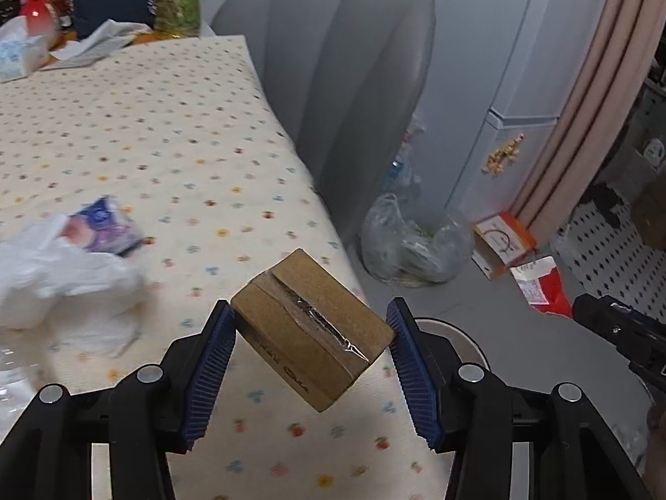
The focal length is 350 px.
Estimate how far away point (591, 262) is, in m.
1.36
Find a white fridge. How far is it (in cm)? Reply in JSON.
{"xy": [519, 0], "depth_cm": 67.3}
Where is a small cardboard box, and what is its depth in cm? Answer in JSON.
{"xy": [307, 325], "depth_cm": 10.3}
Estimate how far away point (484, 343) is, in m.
1.01
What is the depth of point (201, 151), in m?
0.31
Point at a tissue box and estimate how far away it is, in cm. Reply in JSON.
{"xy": [27, 56], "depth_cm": 38.7}
